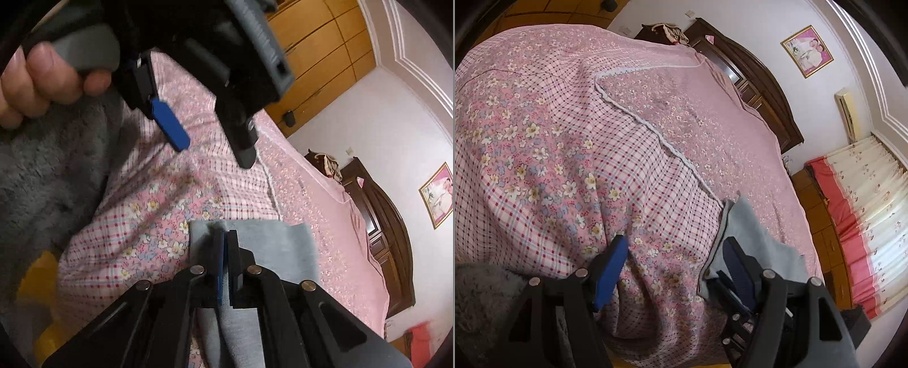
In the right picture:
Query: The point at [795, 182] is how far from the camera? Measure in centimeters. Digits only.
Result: 259.5
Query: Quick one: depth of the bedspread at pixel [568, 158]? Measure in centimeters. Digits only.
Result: 16.1
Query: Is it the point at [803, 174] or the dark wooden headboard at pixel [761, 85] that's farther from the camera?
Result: point at [803, 174]
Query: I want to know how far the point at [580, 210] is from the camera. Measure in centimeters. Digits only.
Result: 15.1
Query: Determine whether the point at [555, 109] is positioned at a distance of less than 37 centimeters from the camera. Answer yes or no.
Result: yes
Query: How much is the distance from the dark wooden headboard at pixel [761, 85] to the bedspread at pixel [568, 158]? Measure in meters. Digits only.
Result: 2.625
